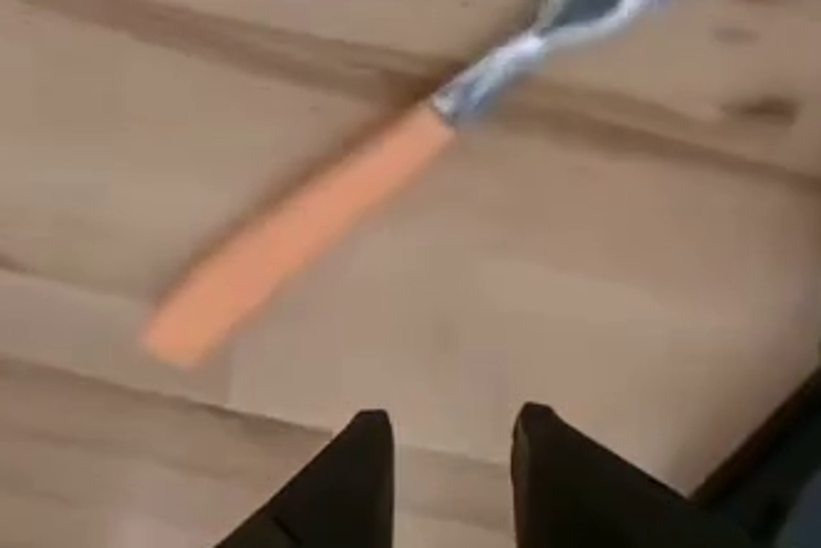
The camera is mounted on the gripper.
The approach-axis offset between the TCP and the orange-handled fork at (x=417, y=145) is 8 cm.
